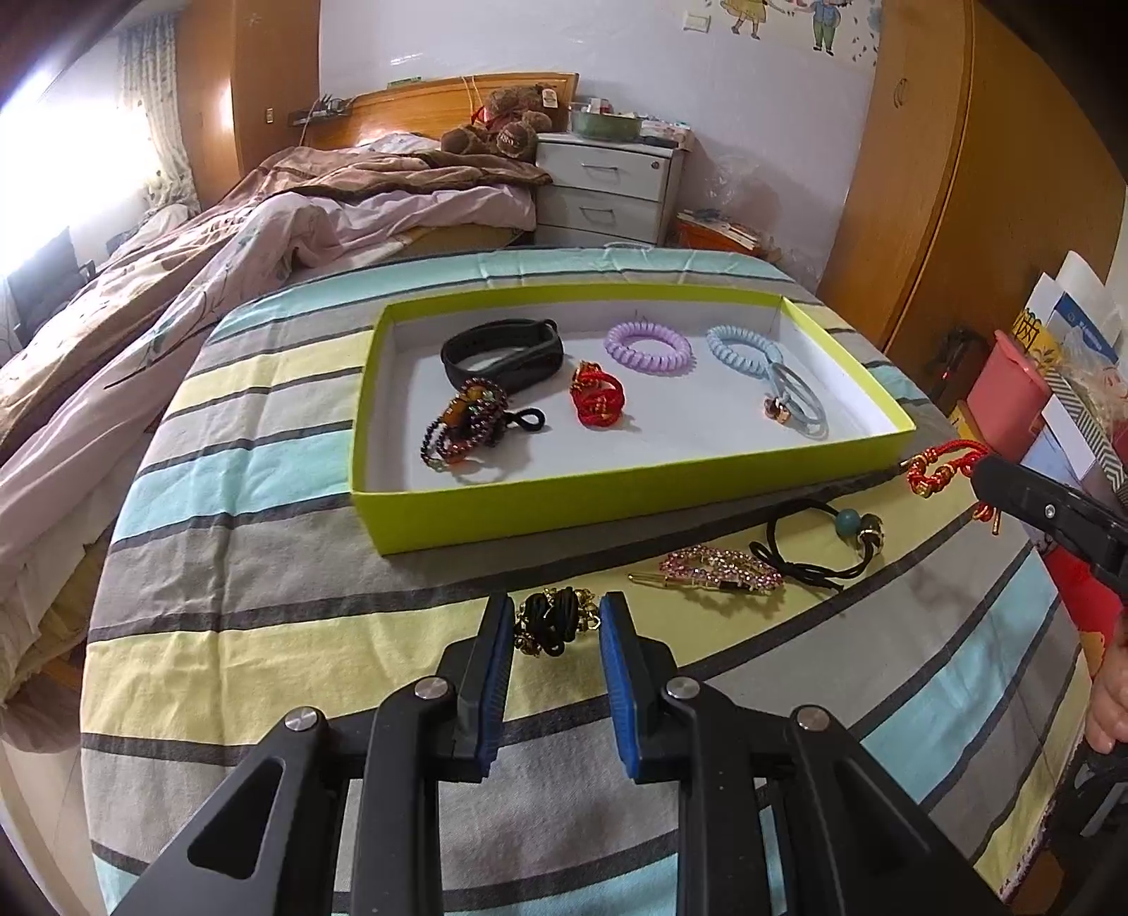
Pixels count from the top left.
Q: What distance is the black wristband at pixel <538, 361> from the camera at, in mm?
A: 210 millimetres, roughly.
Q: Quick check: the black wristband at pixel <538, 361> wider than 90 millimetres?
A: No
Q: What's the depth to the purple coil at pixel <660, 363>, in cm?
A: Approximately 23.0 centimetres.
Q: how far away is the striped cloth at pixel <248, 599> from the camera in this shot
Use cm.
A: Roughly 13.0 centimetres.
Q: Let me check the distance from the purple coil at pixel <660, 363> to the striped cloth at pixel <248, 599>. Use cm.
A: The distance is about 23.1 centimetres.
